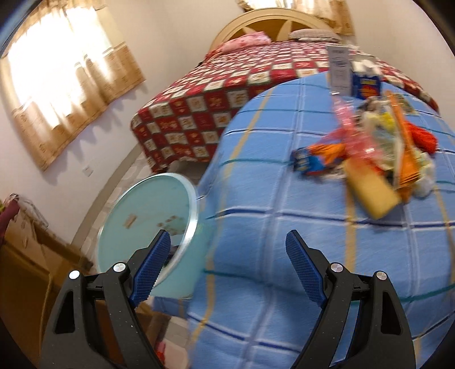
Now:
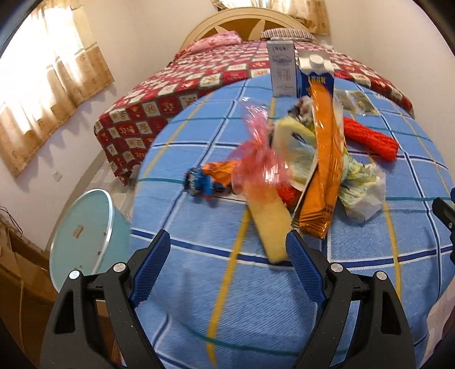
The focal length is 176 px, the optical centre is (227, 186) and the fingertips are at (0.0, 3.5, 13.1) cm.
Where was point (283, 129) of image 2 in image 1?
[370, 120]
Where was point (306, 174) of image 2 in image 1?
[390, 157]
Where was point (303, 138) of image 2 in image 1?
[384, 129]
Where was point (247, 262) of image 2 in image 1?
[361, 226]
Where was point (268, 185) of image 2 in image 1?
[369, 163]
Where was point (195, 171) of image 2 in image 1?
[302, 151]
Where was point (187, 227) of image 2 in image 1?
[303, 201]
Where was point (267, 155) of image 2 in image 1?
[363, 140]
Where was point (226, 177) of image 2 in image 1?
[327, 157]
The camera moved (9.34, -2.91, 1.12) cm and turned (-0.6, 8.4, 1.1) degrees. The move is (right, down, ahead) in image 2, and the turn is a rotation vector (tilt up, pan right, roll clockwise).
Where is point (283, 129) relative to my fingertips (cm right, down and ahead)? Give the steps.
In image 1: (370, 120)
Lens distortion: too large to triangulate
Depth: about 16.1 cm
Right of the camera: about 5.5 cm
Down from the camera: about -5.7 cm
From the fingertips = (right, down, depth) - fingertips = (5.5, -5.7, 16.1) - (0.0, 3.5, 13.1) = (5.5, -9.2, 3.0) cm
Would closing now pinch that exact spot? no
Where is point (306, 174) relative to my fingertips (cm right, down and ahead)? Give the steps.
In image 1: (390, 157)
Lens distortion: too large to triangulate
Depth: about 14.7 cm
Right of the camera: about 7.0 cm
Down from the camera: about -1.1 cm
From the fingertips = (right, down, depth) - fingertips = (7.0, -1.1, 14.7) - (0.0, 3.5, 13.1) = (7.0, -4.6, 1.6) cm
Would closing now pinch that exact spot? no
